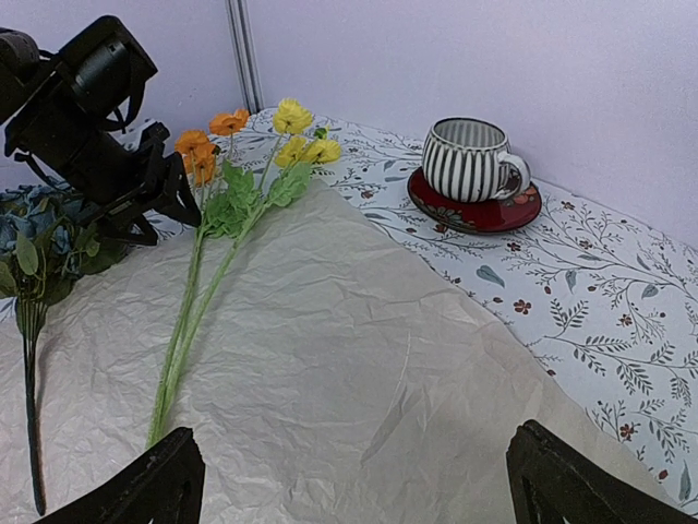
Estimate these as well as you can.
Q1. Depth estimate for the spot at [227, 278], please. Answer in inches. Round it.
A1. About 14 in.

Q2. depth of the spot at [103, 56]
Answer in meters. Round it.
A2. About 0.20 m.

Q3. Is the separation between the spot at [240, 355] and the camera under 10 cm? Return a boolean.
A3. False

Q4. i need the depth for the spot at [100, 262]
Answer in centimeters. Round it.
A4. About 37 cm.

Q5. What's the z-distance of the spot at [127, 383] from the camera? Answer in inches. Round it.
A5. About 10 in.

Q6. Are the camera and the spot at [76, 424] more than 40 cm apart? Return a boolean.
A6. False

